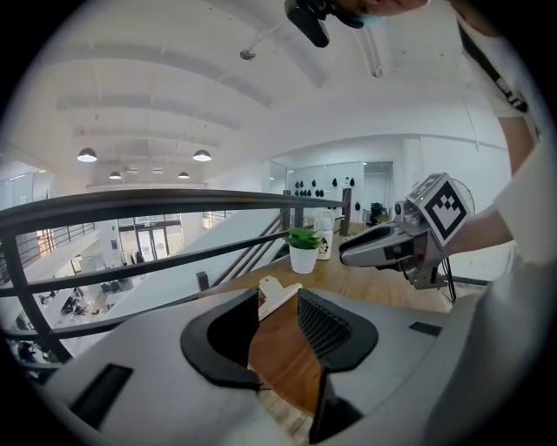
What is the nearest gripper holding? It is holding nothing, as its black jaws are open and empty.
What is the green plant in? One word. Pot
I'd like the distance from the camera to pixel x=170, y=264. 0.36 meters
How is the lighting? Bright and even
